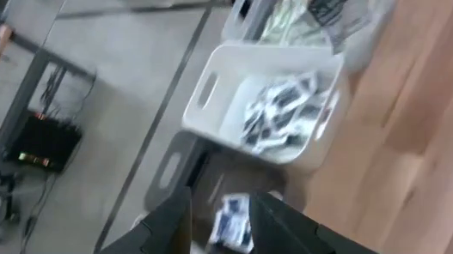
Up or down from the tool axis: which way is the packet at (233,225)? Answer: Down.
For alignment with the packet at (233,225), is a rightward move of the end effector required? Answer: Yep.
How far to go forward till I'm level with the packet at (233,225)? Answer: 23.2 centimeters.
